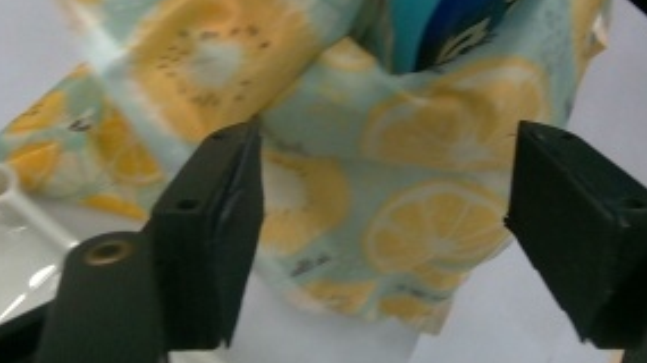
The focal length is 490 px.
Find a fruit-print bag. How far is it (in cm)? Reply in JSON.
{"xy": [396, 178], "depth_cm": 14.8}
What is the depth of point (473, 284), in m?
0.29
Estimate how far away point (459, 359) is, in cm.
26.8
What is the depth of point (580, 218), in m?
0.08
